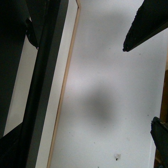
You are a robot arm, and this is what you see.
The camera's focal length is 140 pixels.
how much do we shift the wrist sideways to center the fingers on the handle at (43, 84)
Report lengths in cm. left: 2.7 centimetres
